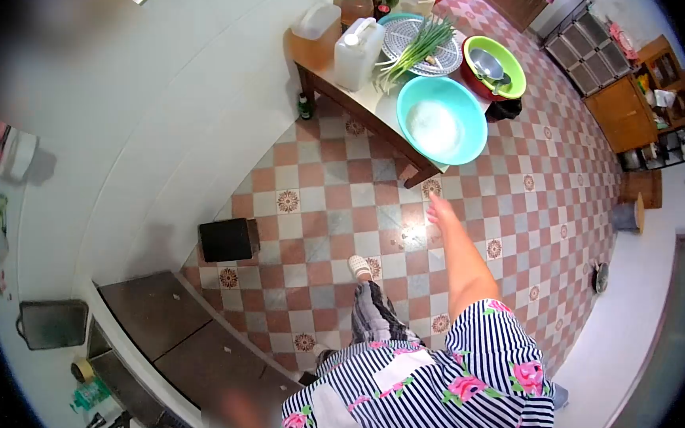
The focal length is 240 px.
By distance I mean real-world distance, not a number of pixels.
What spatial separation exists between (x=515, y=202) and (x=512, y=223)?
0.519 feet

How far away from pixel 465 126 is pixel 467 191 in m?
0.710

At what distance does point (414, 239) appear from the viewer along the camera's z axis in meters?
1.398

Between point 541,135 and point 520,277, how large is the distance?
1.245 metres

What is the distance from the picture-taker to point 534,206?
1471mm

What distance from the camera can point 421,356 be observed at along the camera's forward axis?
261 mm

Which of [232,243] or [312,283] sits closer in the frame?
[232,243]

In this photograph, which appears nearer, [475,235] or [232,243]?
[232,243]

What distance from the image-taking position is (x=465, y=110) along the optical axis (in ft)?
2.702

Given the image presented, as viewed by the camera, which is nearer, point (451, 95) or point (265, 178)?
point (451, 95)

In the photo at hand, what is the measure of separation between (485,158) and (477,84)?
2.362 feet

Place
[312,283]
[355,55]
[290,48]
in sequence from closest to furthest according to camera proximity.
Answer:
[355,55], [290,48], [312,283]

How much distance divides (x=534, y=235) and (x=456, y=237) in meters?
1.573

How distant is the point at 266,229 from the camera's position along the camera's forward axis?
4.435 feet

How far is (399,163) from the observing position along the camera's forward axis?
4.748 ft

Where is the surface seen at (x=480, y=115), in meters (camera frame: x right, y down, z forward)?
(0.558, -0.396, 0.809)

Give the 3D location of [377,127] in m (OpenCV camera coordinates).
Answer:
(0.215, -0.529, 1.412)

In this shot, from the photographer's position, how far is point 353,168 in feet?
4.673

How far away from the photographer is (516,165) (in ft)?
4.885

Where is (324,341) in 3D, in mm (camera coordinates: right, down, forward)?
(-107, 761, 1308)

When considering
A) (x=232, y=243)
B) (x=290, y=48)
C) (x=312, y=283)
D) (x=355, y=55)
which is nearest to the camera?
(x=355, y=55)

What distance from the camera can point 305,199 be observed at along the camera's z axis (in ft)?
4.546

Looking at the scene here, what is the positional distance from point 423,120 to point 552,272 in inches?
70.80
